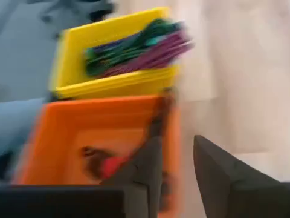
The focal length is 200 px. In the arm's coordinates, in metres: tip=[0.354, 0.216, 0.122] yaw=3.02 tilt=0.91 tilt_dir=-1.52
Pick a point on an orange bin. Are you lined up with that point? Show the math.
Orange bin: pixel (77, 131)
Going straight down, the gripper lands at: (194, 184)
Offset right in the picture ≈ -0.146 m
Offset up in the picture ≈ 0.067 m
Picture right, in the arm's axes = (cos(yaw), sin(yaw)) = (cos(3.02), sin(3.02)) = (-0.993, 0.121)
Picture up, in the arm's axes = (-sin(yaw), cos(yaw)) = (-0.121, -0.993)
Move = offset right · picture right + offset up · picture up = -0.146 · (-0.993, 0.121) + 0.067 · (-0.121, -0.993) = (0.137, -0.084) m
New position = tip + move = (0.354, 0.216) + (0.137, -0.084) = (0.491, 0.132) m
Length of the move = √(0.137² + (-0.084)²) = 0.161 m
Lined up (within 0.02 m)? 0.161 ≥ 0.02, so no
